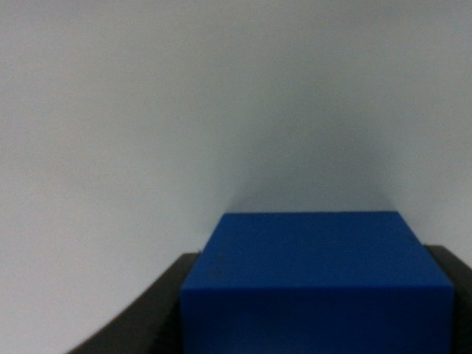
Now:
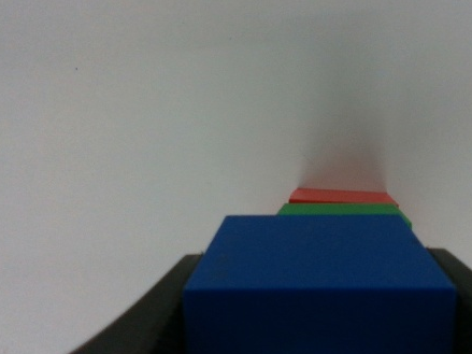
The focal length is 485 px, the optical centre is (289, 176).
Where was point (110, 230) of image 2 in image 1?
out of view
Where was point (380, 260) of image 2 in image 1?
on the gripper
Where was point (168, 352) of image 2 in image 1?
on the gripper
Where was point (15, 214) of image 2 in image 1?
out of view
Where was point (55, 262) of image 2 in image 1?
out of view
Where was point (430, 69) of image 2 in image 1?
out of view
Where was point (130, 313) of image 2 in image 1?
on the gripper
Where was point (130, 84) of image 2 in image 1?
out of view
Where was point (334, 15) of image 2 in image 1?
out of view
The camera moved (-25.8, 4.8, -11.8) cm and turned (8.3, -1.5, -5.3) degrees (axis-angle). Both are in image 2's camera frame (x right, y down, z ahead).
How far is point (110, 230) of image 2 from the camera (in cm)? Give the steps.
Match in image 1: out of view, so can't triangulate
Estimated depth ≈ 26.2 cm
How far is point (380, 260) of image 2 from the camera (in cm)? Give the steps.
Match in image 1: it moves with the camera, so can't triangulate
Estimated depth ≈ 11.0 cm
